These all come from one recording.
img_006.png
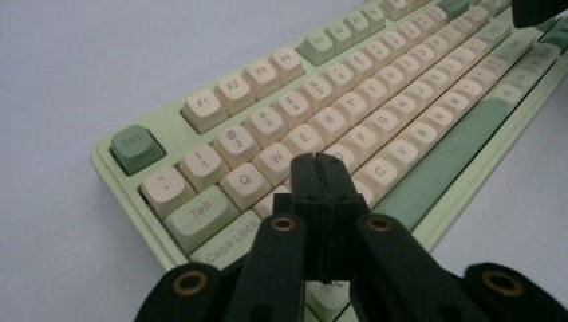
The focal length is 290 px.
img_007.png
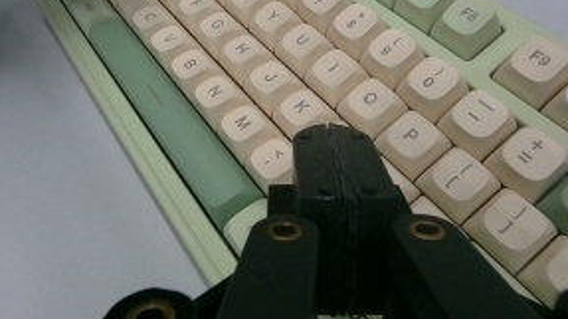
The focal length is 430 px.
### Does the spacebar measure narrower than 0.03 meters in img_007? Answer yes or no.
yes

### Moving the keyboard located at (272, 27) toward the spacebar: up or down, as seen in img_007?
down

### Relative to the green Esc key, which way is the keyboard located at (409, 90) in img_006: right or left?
right

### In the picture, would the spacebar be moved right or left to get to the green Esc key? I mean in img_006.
left

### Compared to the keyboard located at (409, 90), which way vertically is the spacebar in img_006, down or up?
down

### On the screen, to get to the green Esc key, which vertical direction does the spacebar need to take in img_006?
up

